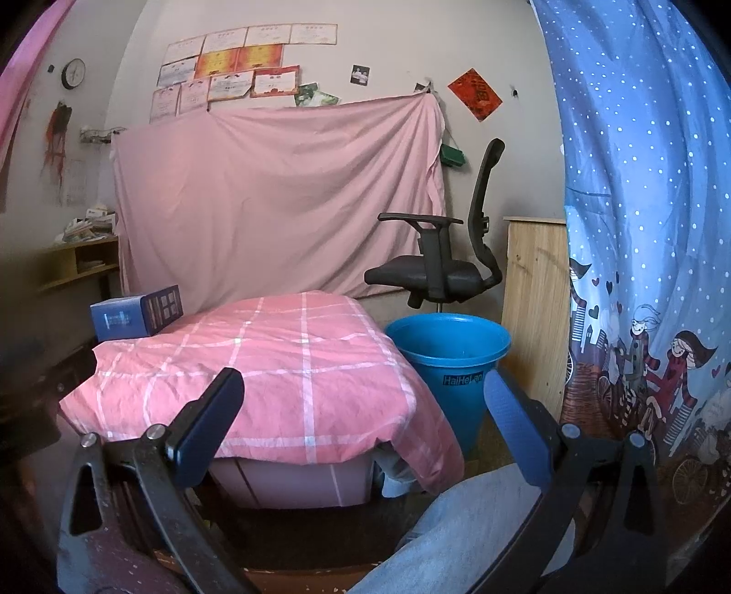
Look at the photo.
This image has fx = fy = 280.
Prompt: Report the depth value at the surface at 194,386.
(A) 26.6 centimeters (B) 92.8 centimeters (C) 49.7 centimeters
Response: (A)

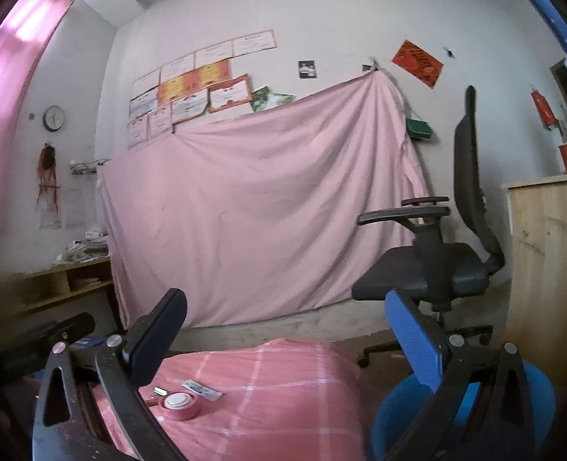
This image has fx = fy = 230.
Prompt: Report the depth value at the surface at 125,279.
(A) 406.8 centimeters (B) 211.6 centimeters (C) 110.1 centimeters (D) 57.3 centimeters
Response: (C)

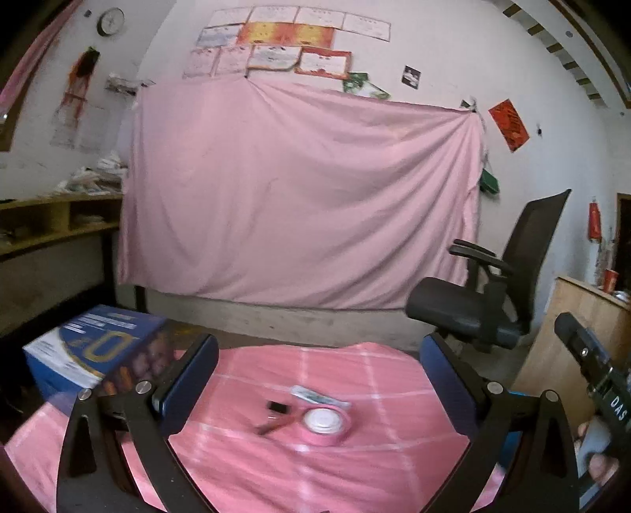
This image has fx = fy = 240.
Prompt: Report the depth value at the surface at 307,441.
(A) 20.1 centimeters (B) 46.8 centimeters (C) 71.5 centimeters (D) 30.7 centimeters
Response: (A)

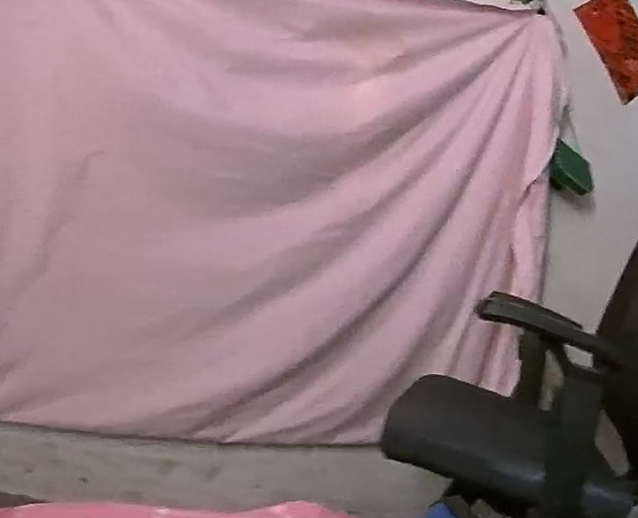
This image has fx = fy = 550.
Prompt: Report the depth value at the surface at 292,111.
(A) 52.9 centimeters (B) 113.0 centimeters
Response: (B)

